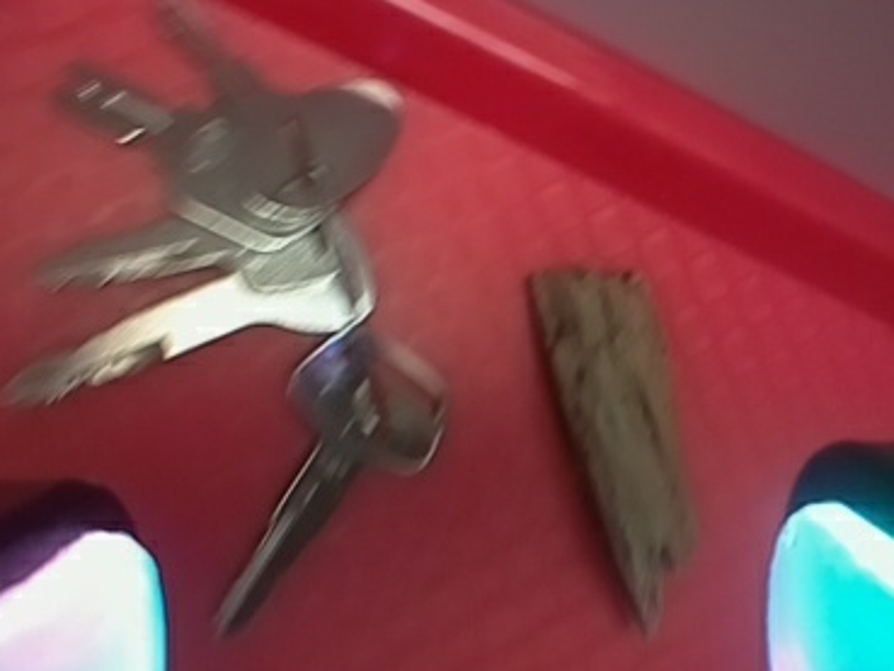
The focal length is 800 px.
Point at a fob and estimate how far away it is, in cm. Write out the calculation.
Pixel: (619, 439)
Endpoints: (582, 267), (666, 583)
Size in the image = √((666 − 582)² + (583 − 267)²) = 327 px
Real size ≈ 6.2 cm
Depth = focal length × real size ÷ size in the image = 800 × 6.2 ÷ 327 = 15.2 cm
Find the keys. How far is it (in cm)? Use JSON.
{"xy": [236, 233], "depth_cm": 14.7}
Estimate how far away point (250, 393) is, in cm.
14.5
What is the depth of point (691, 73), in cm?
15.9
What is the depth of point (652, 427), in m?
0.15
